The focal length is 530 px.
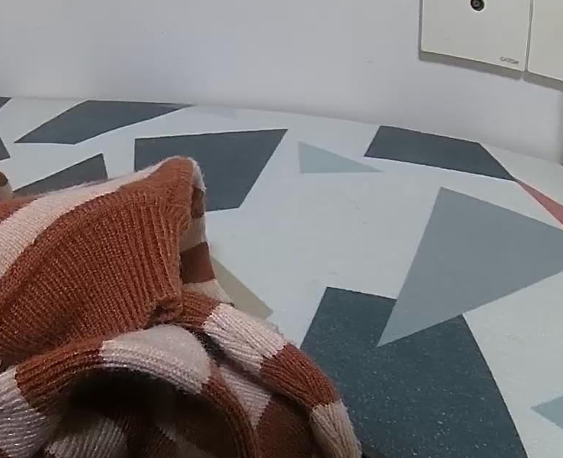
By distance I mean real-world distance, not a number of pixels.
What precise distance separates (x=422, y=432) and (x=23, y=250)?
13.6 centimetres

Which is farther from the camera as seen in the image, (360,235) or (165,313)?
(360,235)

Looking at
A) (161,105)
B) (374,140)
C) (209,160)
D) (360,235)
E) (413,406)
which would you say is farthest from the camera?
(161,105)

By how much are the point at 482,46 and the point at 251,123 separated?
197mm

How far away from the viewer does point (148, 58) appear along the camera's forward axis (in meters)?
0.469

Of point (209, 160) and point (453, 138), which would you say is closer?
point (209, 160)

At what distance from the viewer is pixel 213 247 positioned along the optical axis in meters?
0.262

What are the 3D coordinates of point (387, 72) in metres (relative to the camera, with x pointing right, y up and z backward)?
(0.090, 0.127, -0.424)

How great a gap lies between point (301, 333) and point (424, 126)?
0.925 feet

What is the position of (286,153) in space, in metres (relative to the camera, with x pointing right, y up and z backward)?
(0.005, 0.052, -0.369)

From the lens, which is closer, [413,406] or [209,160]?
[413,406]

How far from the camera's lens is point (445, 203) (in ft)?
1.039

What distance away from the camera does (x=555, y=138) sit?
0.403m

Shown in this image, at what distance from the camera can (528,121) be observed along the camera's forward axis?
1.329ft

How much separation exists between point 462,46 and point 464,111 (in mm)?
54

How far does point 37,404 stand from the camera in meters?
0.081

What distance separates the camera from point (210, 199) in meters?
0.305

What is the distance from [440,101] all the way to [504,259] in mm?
194

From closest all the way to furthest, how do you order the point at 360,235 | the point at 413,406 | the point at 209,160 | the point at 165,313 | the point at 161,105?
1. the point at 165,313
2. the point at 413,406
3. the point at 360,235
4. the point at 209,160
5. the point at 161,105

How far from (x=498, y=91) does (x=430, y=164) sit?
106 mm

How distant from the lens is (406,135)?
0.417m

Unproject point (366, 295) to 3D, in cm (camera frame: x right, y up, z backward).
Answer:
(3.7, -2.8, -23.3)

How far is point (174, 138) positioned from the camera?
0.387 metres
